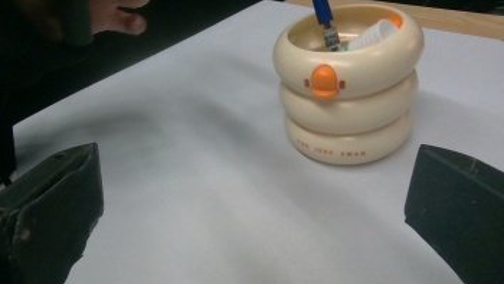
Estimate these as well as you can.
Q1. If the orange duck beak at (x=323, y=82) had to go to where the holder at (x=350, y=87) is, what would the move be in the camera's left/right, up/down and forward/back directions? Measure in centimetres. Count right and down and forward as positive. Answer in JSON.
A1. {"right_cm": 1.7, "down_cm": 0.3, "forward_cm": -0.1}

Q2. Is the orange duck beak more than 4 cm wide from edge to edge? Answer in JSON.
A2. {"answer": false}

